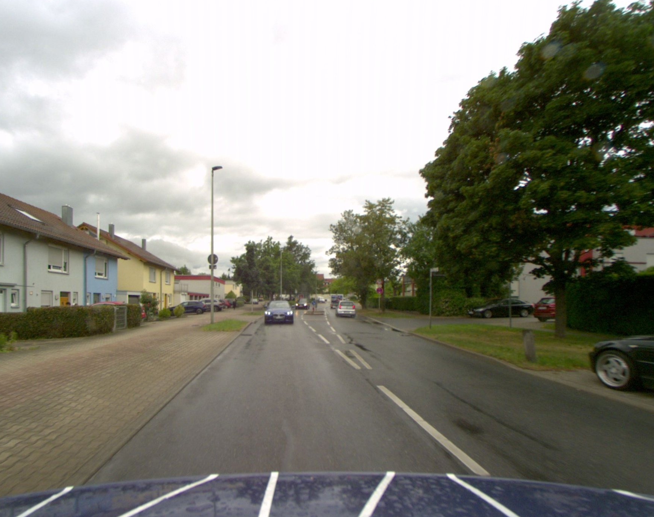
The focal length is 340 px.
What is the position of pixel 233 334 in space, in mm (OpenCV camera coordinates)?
(-4225, 3357, 14513)

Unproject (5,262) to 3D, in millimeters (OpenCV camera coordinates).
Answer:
(-15306, 119, 14246)

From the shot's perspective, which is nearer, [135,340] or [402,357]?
[402,357]

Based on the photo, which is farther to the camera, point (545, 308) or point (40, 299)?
point (545, 308)

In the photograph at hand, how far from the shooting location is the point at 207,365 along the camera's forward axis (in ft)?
26.2

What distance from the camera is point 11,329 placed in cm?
1081

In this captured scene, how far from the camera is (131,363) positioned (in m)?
7.77

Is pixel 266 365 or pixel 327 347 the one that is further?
pixel 327 347

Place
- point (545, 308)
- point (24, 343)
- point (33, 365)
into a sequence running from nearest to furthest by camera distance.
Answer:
point (33, 365), point (24, 343), point (545, 308)

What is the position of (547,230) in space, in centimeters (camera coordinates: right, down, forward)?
(649, -74, 1172)

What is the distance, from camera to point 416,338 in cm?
1400

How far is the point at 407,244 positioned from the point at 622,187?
70.1ft

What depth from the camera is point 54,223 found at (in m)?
21.3

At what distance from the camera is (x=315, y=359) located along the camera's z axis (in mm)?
8814

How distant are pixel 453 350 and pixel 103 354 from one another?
10.2m

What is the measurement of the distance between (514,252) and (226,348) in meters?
11.4

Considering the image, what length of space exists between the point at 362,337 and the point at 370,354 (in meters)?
4.59

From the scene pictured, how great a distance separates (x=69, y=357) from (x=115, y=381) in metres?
3.20

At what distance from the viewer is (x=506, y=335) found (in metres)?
14.3

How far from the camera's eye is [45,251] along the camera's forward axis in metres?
17.1

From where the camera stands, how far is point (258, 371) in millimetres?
7481

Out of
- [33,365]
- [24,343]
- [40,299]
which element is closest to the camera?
[33,365]

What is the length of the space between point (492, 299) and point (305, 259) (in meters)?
54.4
